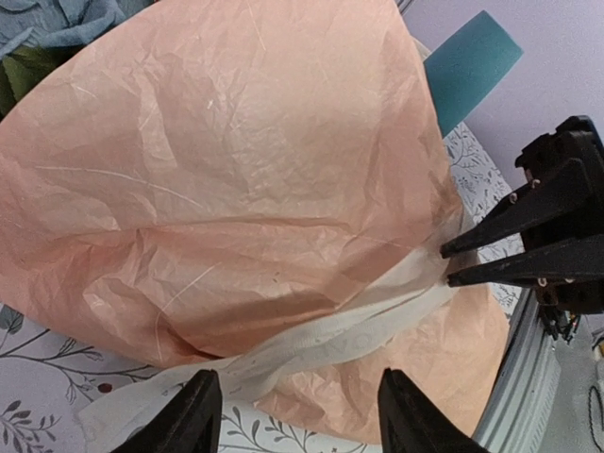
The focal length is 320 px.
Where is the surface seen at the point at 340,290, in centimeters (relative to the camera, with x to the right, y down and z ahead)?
(1.8, 3.0, 14.1)

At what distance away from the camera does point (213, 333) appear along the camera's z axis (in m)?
0.143

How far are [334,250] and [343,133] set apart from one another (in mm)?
56

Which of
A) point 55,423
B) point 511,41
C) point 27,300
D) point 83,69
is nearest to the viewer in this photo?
point 83,69

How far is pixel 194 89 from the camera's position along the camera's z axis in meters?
0.111

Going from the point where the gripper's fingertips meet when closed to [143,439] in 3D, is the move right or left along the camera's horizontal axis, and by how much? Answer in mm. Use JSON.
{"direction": "left", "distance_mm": 34}

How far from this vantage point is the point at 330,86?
139 millimetres

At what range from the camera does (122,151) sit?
10.9 cm

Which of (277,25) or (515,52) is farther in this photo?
(515,52)

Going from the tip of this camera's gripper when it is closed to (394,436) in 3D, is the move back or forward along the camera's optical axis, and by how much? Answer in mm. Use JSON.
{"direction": "back", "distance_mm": 18}

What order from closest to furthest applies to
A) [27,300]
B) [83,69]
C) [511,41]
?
[83,69] < [27,300] < [511,41]

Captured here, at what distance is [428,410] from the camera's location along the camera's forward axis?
66 mm

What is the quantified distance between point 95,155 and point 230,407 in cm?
15.5

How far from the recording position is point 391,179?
159 mm

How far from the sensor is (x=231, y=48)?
11.2cm

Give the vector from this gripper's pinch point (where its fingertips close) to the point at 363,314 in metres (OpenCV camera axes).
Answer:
(0.026, -0.014, 0.031)

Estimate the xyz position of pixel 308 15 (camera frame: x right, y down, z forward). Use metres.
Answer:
(0.004, -0.095, 0.127)

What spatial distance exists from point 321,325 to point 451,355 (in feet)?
0.294

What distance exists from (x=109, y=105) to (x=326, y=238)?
0.112 metres

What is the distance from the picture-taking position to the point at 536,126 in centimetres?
58.0

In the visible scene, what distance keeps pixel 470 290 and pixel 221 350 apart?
0.139 meters

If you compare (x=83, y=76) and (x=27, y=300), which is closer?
(x=83, y=76)

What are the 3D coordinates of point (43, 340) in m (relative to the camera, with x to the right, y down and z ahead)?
(-0.143, 0.066, 0.132)

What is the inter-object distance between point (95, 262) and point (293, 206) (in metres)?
0.097

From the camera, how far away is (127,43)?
9.5cm

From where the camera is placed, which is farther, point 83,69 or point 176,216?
point 176,216

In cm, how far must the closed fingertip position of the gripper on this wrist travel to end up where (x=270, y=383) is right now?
3.6
